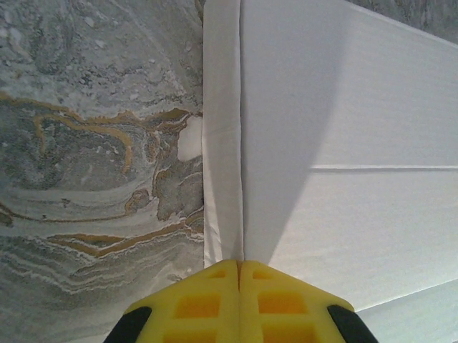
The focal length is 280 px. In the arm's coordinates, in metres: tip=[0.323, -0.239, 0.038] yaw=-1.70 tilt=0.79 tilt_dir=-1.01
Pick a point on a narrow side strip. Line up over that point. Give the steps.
Narrow side strip: pixel (222, 143)
Going straight down, the gripper lands at: (197, 259)
Error right in the image ≈ 0.006 m
Error up in the image ≈ 0.047 m
Image right, in the arm's axes = (cos(yaw), sin(yaw)) = (cos(-1.70), sin(-1.70)) = (-0.129, -0.992)
Image up, in the arm's axes = (-sin(yaw), cos(yaw)) = (0.992, -0.129)
Move = error right × image right + error up × image up = 0.006 × (-0.129, -0.992) + 0.047 × (0.992, -0.129) = (0.046, -0.012) m
Goal = tip + move = (0.323, -0.239) + (0.046, -0.012) = (0.369, -0.251) m
Distance to move = √(0.046² + (-0.012)²) = 0.048 m
Lined up before the move (within 0.02 m)? 0.048 ≥ 0.02, so no
